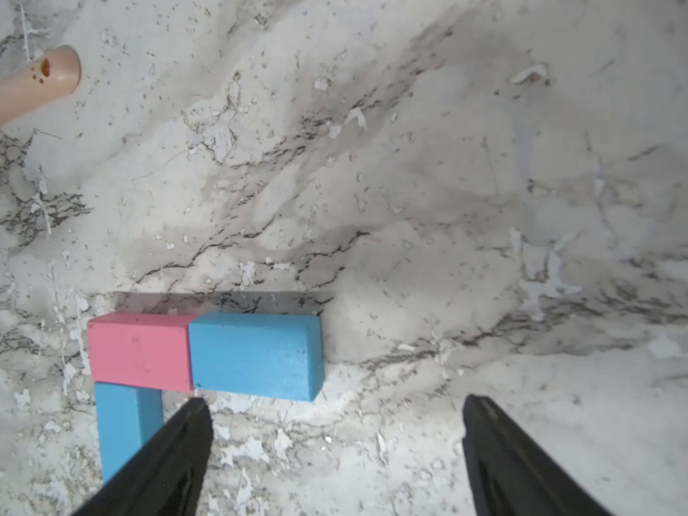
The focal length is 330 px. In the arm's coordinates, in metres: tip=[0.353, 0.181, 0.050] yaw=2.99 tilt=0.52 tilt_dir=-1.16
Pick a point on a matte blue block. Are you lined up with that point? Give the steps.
Matte blue block: at (253, 354)
Where the gripper would land: (361, 358)
Offset right in the picture ≈ -0.043 m
Offset up in the picture ≈ 0.002 m
Picture right, in the arm's axes = (cos(yaw), sin(yaw)) = (cos(2.99), sin(2.99)) = (-0.989, 0.151)
Picture up, in the arm's axes = (-sin(yaw), cos(yaw)) = (-0.151, -0.989)
Move = offset right × picture right + offset up × picture up = -0.043 × (-0.989, 0.151) + 0.002 × (-0.151, -0.989) = (0.042, -0.008) m
Goal = tip + move = (0.353, 0.181) + (0.042, -0.008) = (0.395, 0.173) m
Length of the move = √(0.042² + (-0.008)²) = 0.043 m
Lined up (within 0.02 m)? 0.043 ≥ 0.02, so no
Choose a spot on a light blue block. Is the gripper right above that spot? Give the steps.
Light blue block: at (128, 408)
Where the gripper would land: (361, 358)
Offset right in the picture ≈ -0.112 m
Offset up in the picture ≈ -0.032 m
Picture right, in the arm's axes = (cos(yaw), sin(yaw)) = (cos(2.99), sin(2.99)) = (-0.989, 0.151)
Picture up, in the arm's axes = (-sin(yaw), cos(yaw)) = (-0.151, -0.989)
Move = offset right × picture right + offset up × picture up = -0.112 × (-0.989, 0.151) + (-0.032) × (-0.151, -0.989) = (0.116, 0.015) m
Goal = tip + move = (0.353, 0.181) + (0.116, 0.015) = (0.469, 0.196) m
Length of the move = √(0.116² + 0.015²) = 0.117 m
Lined up (within 0.02 m)? 0.117 ≥ 0.02, so no
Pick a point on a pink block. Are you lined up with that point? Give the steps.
Pink block: at (138, 346)
Where the gripper would land: (361, 358)
Offset right in the picture ≈ -0.103 m
Offset up in the picture ≈ -0.003 m
Picture right, in the arm's axes = (cos(yaw), sin(yaw)) = (cos(2.99), sin(2.99)) = (-0.989, 0.151)
Picture up, in the arm's axes = (-sin(yaw), cos(yaw)) = (-0.151, -0.989)
Move = offset right × picture right + offset up × picture up = -0.103 × (-0.989, 0.151) + (-0.003) × (-0.151, -0.989) = (0.102, -0.013) m
Goal = tip + move = (0.353, 0.181) + (0.102, -0.013) = (0.455, 0.168) m
Length of the move = √(0.102² + (-0.013)²) = 0.103 m
Lined up (within 0.02 m)? 0.103 ≥ 0.02, so no
